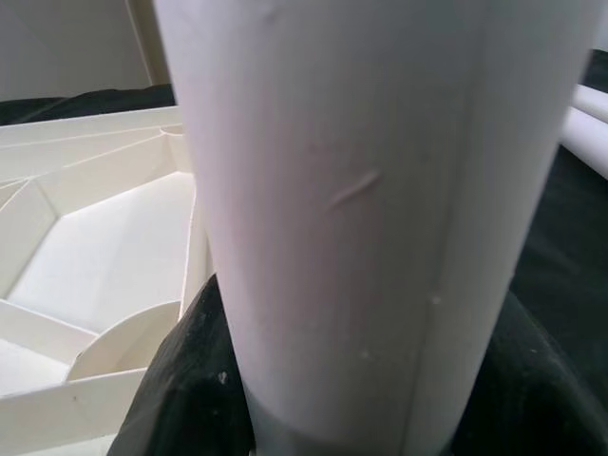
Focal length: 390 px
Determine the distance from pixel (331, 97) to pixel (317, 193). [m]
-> 0.012m
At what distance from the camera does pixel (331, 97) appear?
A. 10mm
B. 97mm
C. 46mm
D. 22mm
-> C. 46mm
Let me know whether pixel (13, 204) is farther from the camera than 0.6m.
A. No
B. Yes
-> A. No
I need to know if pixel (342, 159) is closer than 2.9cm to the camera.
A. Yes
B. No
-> B. No
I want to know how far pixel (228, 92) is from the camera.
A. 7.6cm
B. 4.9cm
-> B. 4.9cm
